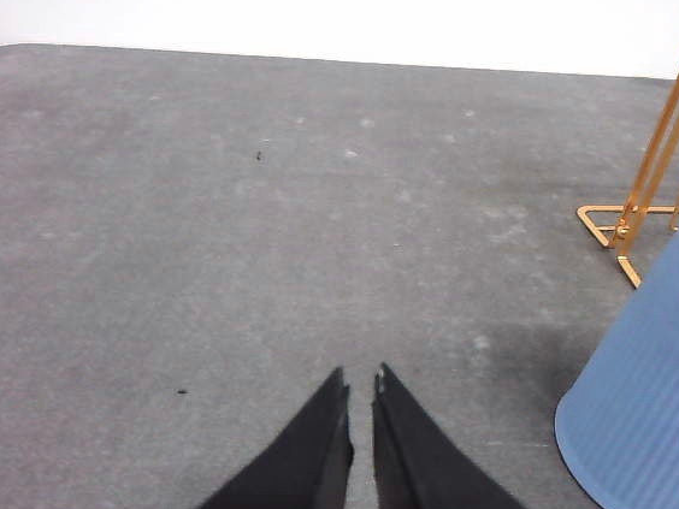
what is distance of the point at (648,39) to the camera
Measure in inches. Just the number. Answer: 26.9
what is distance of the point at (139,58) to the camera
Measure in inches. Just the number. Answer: 26.4
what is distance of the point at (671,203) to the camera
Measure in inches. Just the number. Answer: 16.9
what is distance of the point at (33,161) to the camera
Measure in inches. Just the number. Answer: 17.2
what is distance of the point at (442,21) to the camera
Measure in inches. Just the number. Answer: 26.6
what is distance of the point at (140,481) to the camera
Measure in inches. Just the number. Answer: 8.6
